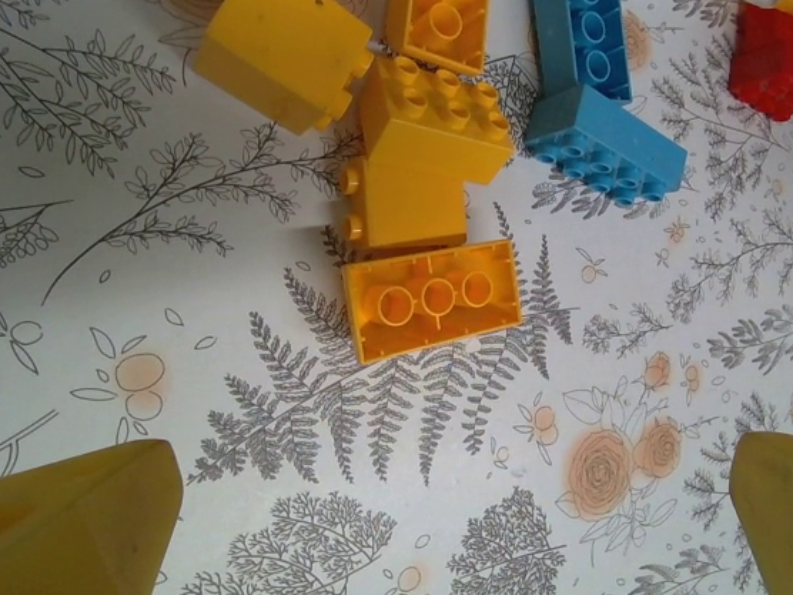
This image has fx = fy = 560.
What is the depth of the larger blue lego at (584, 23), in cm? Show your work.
Actual size: about 3.7 cm
Endpoints: (537, 29), (620, 19)
Apparent size = sqrt((620 - 537)^2 + (29 - 19)^2) = 84 px
Distance = focal length * actual size / apparent size = 560 * 3.7 / 84 = 24.7 cm
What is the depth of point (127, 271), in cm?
16.3
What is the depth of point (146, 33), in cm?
16.7
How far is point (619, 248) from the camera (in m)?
0.262
